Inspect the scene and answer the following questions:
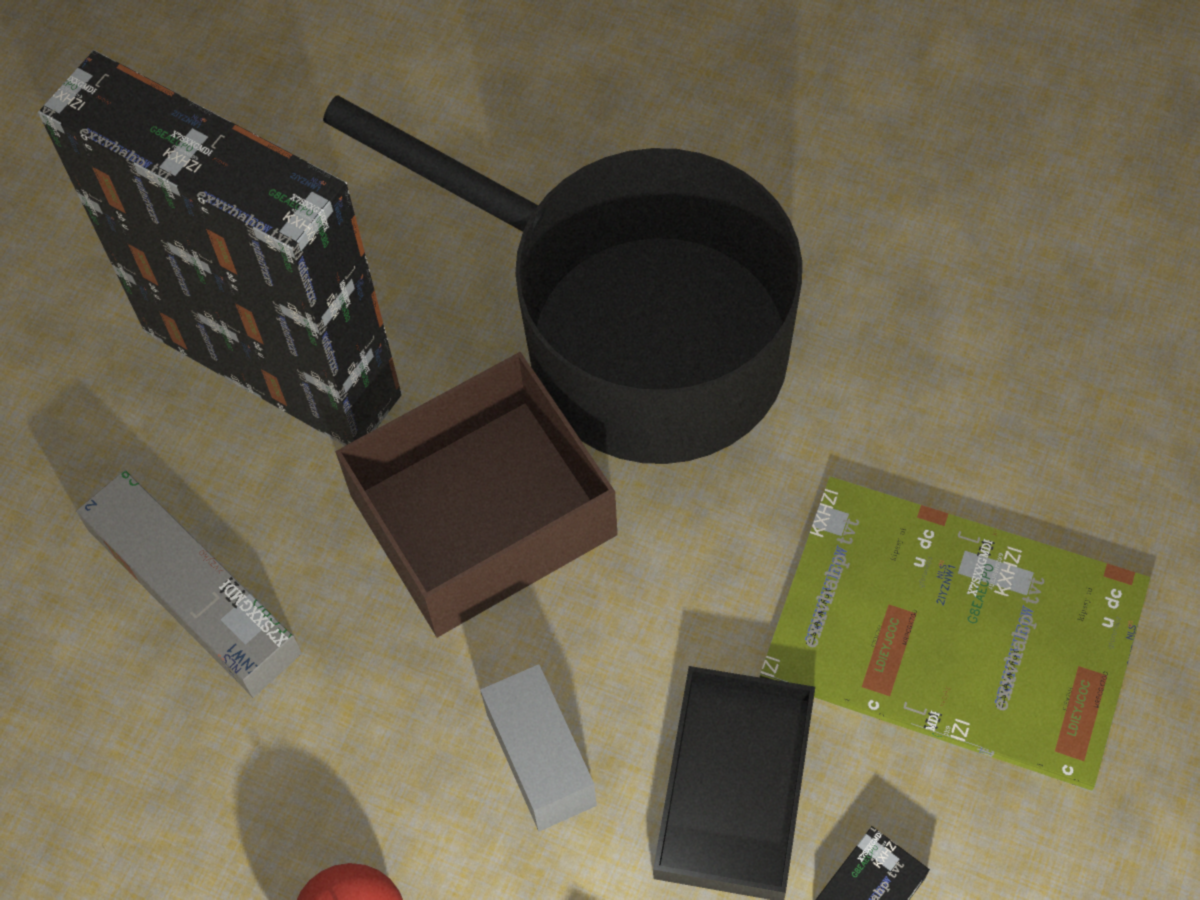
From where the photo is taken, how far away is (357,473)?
4.520 feet

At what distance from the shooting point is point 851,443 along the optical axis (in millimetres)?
1414

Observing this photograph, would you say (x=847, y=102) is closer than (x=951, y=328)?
No

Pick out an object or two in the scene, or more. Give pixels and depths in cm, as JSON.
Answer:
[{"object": "tray", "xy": [735, 784], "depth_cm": 130.0}, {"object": "book", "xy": [959, 631], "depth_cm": 133.7}]

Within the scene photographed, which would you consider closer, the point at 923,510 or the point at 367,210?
the point at 923,510

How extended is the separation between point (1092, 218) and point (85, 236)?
0.780m

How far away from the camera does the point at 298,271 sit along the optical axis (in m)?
1.195

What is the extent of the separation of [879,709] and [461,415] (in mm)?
360

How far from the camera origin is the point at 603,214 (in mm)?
1448

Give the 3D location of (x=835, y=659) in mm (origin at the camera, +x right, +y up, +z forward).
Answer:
(161, -144, 1331)

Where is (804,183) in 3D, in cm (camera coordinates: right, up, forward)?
(16.0, 20.8, 151.5)

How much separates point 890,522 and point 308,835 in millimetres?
457

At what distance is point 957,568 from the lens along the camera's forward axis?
4.454ft

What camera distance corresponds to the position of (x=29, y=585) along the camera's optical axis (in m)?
1.384

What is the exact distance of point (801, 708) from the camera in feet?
4.339

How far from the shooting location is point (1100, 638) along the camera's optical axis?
1.331 m

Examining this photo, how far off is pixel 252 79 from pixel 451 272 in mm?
251

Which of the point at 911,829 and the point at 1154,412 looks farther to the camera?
the point at 1154,412
